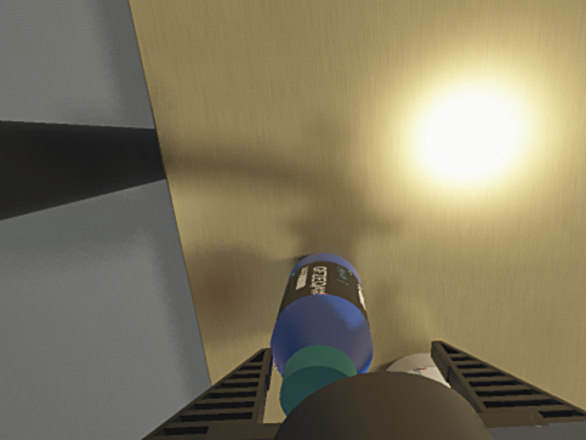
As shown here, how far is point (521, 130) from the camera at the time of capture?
0.19m

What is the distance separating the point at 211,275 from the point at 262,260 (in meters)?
0.04

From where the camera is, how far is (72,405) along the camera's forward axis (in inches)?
53.27

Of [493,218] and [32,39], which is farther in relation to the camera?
[32,39]

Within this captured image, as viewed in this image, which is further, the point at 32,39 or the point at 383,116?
the point at 32,39

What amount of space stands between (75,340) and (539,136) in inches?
59.59

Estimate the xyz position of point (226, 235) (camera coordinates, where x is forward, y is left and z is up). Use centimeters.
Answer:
(22.0, 4.1, -1.1)

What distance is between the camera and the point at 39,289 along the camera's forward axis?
48.93 inches

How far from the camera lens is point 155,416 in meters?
1.33

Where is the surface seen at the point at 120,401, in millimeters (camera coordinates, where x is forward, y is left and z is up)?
(1326, 665, -711)

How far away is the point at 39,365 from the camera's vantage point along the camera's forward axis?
132.2cm

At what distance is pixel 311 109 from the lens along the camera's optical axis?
0.650ft

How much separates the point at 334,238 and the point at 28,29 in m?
1.25

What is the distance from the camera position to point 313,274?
0.598 ft

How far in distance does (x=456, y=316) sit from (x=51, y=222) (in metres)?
1.31

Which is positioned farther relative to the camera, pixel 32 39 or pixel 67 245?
pixel 67 245

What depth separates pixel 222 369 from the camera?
0.800 feet

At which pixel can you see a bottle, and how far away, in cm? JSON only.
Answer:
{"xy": [319, 329], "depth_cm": 13.9}
